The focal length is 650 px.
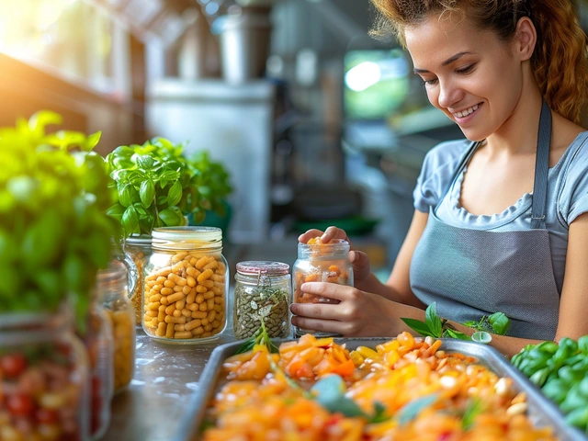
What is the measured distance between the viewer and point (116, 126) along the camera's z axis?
4.45m

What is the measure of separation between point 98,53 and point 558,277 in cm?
381

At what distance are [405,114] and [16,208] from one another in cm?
706

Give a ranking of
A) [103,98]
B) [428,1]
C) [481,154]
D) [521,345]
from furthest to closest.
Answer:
[103,98]
[481,154]
[428,1]
[521,345]

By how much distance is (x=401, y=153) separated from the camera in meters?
5.67

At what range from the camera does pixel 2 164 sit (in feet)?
2.10

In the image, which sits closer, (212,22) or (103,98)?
(103,98)

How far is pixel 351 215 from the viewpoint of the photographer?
3916 mm

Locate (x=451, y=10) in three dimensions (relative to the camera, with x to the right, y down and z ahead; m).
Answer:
(0.34, -0.45, 1.41)

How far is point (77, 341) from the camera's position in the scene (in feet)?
2.17

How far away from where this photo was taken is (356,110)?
39.5 feet

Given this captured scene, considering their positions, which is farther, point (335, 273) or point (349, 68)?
point (349, 68)

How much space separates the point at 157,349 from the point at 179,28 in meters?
4.33

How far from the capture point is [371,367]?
102 centimetres

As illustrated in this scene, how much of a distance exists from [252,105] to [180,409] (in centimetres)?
354

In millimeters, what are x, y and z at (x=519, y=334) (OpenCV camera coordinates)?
(502, 255, 1451)

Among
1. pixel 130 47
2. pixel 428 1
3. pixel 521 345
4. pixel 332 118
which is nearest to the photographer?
pixel 521 345

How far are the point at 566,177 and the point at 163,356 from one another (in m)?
0.92

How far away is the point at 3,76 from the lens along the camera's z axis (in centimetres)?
223

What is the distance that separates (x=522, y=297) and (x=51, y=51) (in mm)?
2941

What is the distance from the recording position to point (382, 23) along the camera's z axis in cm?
174

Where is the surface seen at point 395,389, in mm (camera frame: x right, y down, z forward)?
(129, 214, 829)

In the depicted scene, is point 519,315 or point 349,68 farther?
point 349,68
